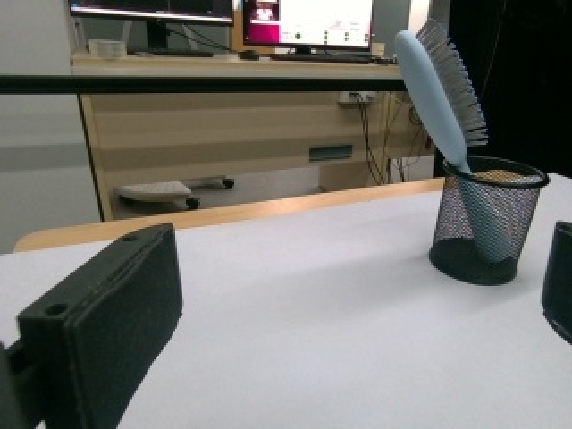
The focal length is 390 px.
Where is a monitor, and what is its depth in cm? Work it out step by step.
Pixel: (306, 25)
Edges: (243, 26), (370, 26)
Apparent size = 370 - 243 = 127 px
Physical size ≈ 59.5 cm
Distance = focal length · physical size / apparent size = 390 · 59.5 / 127 = 182.7 cm
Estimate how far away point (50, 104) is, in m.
1.140
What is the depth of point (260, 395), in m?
0.227
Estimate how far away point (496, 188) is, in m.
0.311
